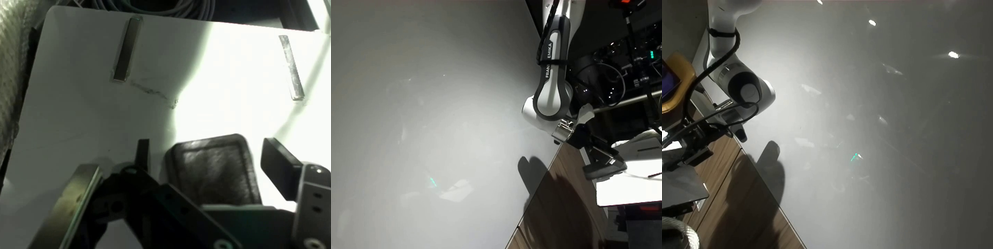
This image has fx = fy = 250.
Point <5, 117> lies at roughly 204 millimeters from the camera.
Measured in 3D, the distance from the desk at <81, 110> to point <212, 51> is 118 millimeters.
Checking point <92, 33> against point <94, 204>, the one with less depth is point <94, 204>.
